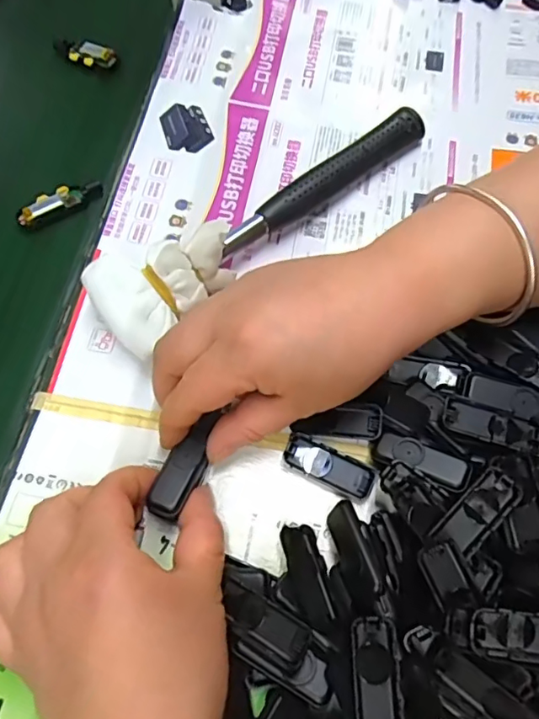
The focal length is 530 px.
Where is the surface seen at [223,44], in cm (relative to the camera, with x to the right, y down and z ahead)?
(-3.4, -23.1, 38.7)

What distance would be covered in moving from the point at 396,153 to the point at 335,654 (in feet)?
0.957

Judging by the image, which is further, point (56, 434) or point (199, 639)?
point (56, 434)

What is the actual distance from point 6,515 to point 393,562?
0.613ft

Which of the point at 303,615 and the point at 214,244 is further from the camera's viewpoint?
the point at 214,244

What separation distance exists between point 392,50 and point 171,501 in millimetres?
356

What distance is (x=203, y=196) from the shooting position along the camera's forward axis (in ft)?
1.111

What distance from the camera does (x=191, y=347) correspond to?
0.238m

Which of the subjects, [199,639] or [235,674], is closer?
[199,639]

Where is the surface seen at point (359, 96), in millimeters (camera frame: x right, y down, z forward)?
(63, -185, 373)

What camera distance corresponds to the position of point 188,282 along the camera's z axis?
0.928 ft

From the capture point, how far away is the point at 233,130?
0.361 metres

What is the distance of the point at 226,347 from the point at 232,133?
0.668 feet

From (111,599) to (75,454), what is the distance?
0.353 feet

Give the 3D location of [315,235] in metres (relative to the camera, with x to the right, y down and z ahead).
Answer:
(0.028, -0.077, 0.328)

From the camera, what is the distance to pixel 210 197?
340 mm

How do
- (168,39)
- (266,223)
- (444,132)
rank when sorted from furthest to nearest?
1. (168,39)
2. (444,132)
3. (266,223)

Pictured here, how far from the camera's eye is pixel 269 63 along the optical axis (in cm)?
38.5

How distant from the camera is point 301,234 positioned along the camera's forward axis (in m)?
0.328

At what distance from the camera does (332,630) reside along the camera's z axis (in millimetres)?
225

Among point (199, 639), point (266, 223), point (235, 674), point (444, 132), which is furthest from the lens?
point (444, 132)

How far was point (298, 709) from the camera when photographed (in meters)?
0.215

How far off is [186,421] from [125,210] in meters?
0.161
